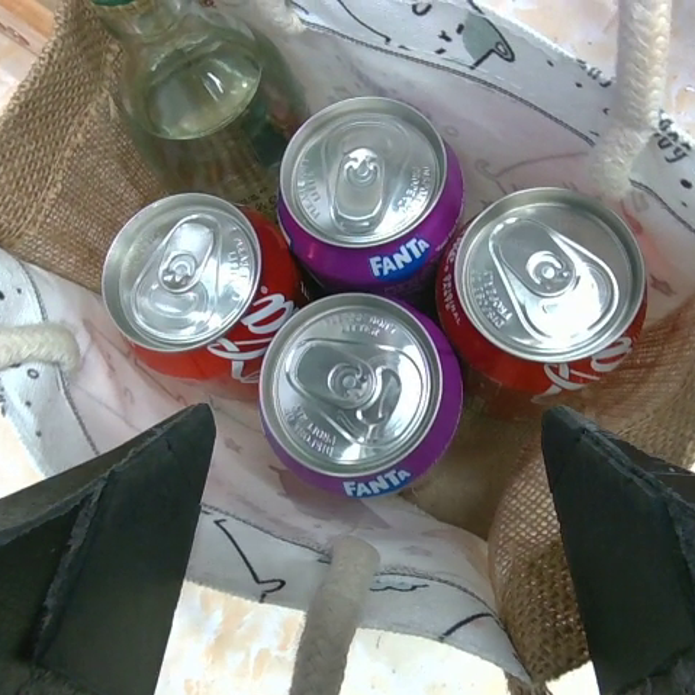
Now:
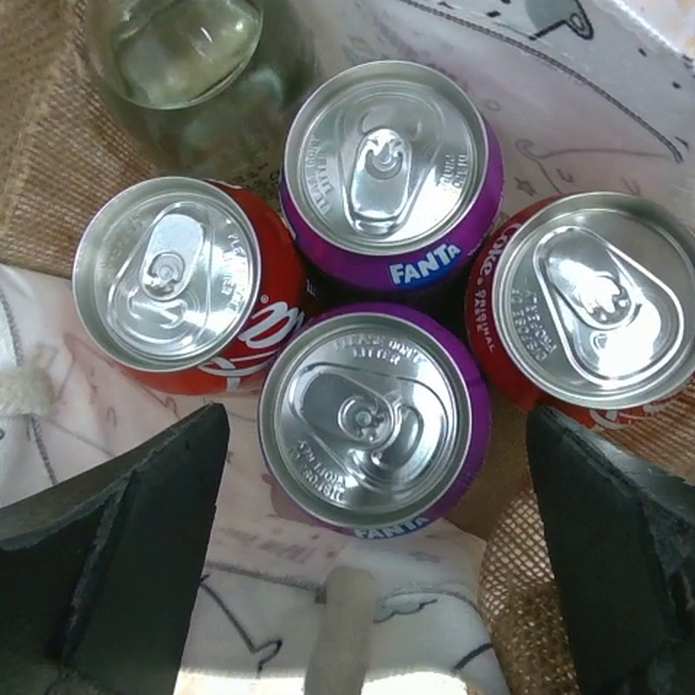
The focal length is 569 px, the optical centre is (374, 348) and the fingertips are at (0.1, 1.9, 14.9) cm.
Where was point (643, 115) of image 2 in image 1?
[563, 117]
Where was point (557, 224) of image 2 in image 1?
[507, 216]
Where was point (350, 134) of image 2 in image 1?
[333, 154]
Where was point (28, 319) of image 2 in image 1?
[53, 301]
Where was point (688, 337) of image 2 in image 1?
[623, 300]
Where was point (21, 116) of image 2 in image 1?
[60, 142]
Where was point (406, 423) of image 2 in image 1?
[386, 384]
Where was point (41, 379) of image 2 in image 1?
[68, 334]
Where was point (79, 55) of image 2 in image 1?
[113, 100]
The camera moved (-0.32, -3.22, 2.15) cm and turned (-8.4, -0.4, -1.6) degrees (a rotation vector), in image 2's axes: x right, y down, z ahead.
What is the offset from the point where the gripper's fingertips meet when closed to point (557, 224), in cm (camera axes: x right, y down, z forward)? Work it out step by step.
In image 1: (507, 216)
Lens distortion: small
With the camera's turn undone = (507, 216) rotated by (8.4, 0.4, 1.6) degrees = (522, 128)
Shift in y = 128 − 224 = -96 px
Pixels from centre = 128 − 348 = -220 px
Depth = (focal length × move down − pixels from centre × move ahead) / shift = (569 × (-3.22) − (-220) × 2.15) / (-96) = (-1832.18 − (-473)) / (-96) = -1359.18 / (-96) = 14.2 cm
Right of the camera = (x − centre x) × depth / focal length = (557 − 374) × 14.2 / 569 = 4.6 cm
Down from the camera = (y − centre y) × depth / focal length = (224 − 348) × 14.2 / 569 = -3.1 cm
From the fingertips = (right, down, depth) − fingertips = (4.6, -3.1, 14.2) − (0.1, 1.9, 14.9) = (4.5, -5.0, -0.7) cm
Between the fingers? no
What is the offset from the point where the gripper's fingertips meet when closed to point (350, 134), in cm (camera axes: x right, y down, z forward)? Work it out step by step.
In image 1: (333, 154)
Lens distortion: small
With the camera's turn undone = (333, 154) rotated by (8.4, 0.4, 1.6) degrees = (341, 54)
Shift in y = 54 − 134 = -80 px
Pixels from centre = 54 − 348 = -294 px
Depth = (focal length × move down − pixels from centre × move ahead) / shift = (569 × (-3.22) − (-294) × 2.15) / (-80) = (-1832.18 − (-632.1)) / (-80) = -1200.08 / (-80) = 15.0 cm
Right of the camera = (x − centre x) × depth / focal length = (350 − 374) × 15.0 / 569 = -0.6 cm
Down from the camera = (y − centre y) × depth / focal length = (134 − 348) × 15.0 / 569 = -5.6 cm
From the fingertips = (right, down, depth) − fingertips = (-0.6, -5.6, 15.0) − (0.1, 1.9, 14.9) = (-0.7, -7.5, 0.1) cm
Between the fingers? no
